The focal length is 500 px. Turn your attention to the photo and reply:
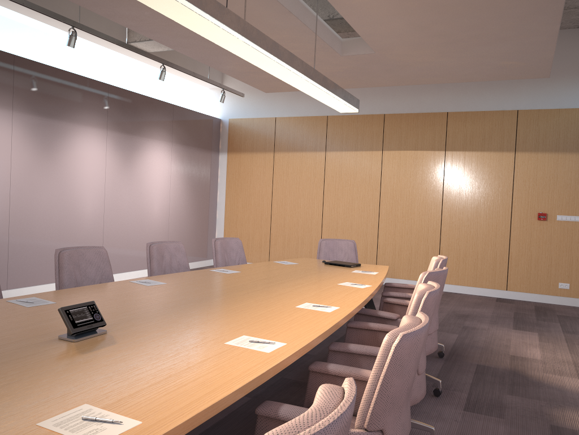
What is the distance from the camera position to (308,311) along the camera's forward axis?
2.97 meters

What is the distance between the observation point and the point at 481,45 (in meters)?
5.17

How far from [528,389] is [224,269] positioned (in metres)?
2.70

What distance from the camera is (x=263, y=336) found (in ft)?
7.84

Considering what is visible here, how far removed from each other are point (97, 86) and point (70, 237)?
2233mm

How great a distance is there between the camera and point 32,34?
22.1 feet

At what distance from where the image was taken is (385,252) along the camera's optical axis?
8962 mm

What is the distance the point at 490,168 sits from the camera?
8219mm

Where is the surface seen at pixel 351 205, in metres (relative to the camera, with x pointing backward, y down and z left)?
(-9.22, -0.21, -1.14)

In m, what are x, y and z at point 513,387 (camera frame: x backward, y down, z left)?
(-4.02, 1.36, -1.79)

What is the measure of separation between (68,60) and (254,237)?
461 centimetres

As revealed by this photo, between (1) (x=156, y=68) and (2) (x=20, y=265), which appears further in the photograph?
(1) (x=156, y=68)

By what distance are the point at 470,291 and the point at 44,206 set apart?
6647mm

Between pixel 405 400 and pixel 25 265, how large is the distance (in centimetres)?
598

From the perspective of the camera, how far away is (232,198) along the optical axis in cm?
1030

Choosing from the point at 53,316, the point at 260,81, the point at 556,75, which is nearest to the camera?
the point at 53,316

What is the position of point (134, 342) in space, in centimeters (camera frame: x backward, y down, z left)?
(-218, 54, 67)

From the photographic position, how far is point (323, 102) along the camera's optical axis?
196 inches

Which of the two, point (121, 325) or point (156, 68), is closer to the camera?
point (121, 325)

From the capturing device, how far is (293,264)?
5.22 meters

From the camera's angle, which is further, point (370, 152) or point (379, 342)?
point (370, 152)

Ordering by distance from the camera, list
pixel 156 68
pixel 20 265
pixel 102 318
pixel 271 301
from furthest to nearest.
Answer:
pixel 156 68 > pixel 20 265 > pixel 271 301 > pixel 102 318

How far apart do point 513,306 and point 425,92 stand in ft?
12.5
